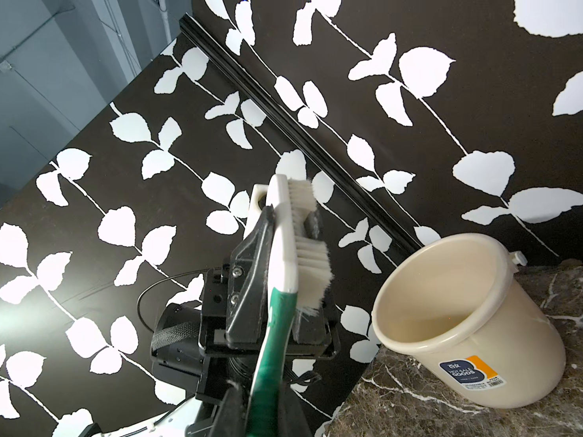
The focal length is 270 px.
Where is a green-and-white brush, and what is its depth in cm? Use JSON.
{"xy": [299, 275], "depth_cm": 12.3}
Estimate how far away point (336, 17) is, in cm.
45.6
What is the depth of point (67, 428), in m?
0.609
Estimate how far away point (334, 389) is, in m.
0.722
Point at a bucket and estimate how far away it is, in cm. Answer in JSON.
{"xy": [489, 323], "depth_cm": 31.8}
